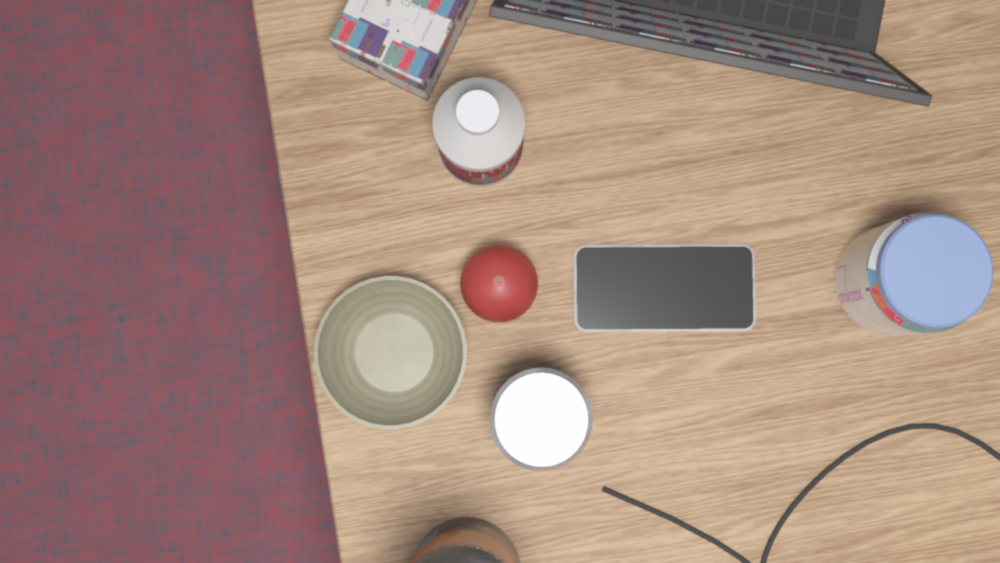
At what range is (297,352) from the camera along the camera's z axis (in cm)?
161.7

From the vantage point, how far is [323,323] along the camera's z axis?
0.949 m

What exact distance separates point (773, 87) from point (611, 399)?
287mm

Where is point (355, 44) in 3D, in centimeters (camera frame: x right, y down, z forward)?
(-11.1, -18.2, 93.6)

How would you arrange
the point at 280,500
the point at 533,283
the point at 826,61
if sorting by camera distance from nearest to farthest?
the point at 826,61 < the point at 533,283 < the point at 280,500

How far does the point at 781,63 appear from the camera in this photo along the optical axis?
2.690ft

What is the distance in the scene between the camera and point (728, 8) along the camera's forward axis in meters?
0.989

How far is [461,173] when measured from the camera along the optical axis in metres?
0.941

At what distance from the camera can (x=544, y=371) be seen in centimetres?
87.5

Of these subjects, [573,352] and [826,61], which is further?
[573,352]

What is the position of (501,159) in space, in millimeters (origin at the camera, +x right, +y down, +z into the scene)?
(1, -89, 896)

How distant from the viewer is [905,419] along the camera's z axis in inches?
38.57

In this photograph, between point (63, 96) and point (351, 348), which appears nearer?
point (351, 348)

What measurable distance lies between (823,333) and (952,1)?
294 millimetres

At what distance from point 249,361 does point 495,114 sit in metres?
0.857

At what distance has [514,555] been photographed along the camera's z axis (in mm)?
914

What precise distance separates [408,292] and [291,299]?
687 mm

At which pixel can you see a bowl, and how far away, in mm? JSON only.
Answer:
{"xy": [390, 353], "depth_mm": 980}
